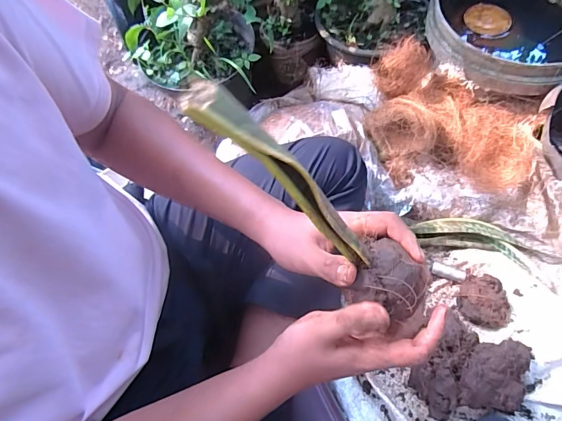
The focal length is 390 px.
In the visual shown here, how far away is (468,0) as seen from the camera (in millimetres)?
778

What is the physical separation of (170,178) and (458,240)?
18.81 inches

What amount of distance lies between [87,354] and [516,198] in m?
0.618

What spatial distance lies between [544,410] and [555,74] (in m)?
0.497

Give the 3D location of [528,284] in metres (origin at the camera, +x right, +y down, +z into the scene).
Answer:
(0.388, 0.117, 0.586)

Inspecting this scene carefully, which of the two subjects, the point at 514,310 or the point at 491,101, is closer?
the point at 514,310

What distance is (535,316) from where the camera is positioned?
0.564m

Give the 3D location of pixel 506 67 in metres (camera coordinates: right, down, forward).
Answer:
(0.356, -0.226, 0.592)

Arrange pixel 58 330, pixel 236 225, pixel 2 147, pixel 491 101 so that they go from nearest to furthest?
pixel 2 147 < pixel 58 330 < pixel 236 225 < pixel 491 101

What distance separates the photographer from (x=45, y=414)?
11.70 inches

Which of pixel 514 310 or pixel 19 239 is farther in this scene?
pixel 514 310

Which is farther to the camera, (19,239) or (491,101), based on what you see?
(491,101)

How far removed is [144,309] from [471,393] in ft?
1.399

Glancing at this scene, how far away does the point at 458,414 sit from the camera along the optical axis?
534 millimetres

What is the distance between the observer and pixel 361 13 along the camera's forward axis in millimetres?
750

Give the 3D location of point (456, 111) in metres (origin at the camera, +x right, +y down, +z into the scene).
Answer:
(0.306, -0.172, 0.658)

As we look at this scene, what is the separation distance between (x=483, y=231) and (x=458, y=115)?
0.675ft

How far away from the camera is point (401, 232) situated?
311 millimetres

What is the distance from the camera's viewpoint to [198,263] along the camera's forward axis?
1.643 feet

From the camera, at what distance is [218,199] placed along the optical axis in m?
0.384

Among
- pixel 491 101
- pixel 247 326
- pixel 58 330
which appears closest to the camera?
pixel 58 330

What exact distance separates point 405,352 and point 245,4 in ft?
1.961

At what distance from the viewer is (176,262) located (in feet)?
1.602
